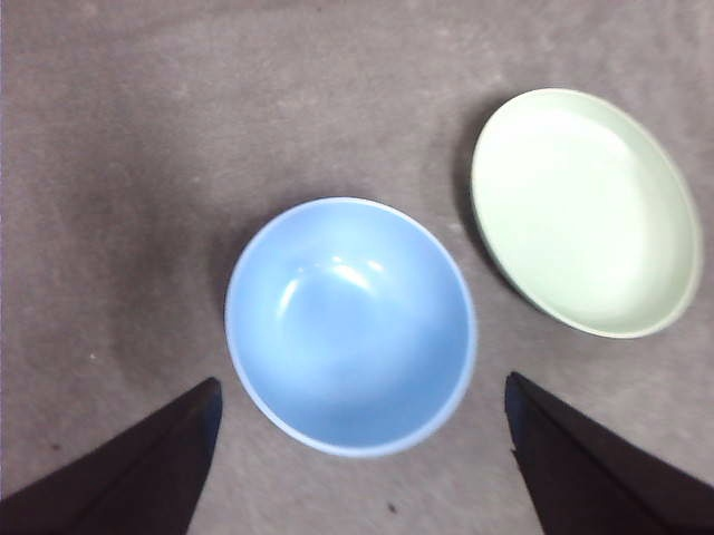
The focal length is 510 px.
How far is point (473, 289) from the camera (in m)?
0.359
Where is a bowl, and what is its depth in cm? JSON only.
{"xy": [349, 326], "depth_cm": 31.5}
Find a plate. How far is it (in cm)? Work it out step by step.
Pixel: (586, 213)
Endpoints: (489, 118), (683, 312)
Size in the image = sqrt((683 - 489)**2 + (312 - 118)**2) = 274 px
Real size ~ 20.4 cm
Distance from the camera = focal length * real size / size in the image = 510 * 20.4 / 274 = 38.0 cm
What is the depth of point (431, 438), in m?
0.319
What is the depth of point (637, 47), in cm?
49.9
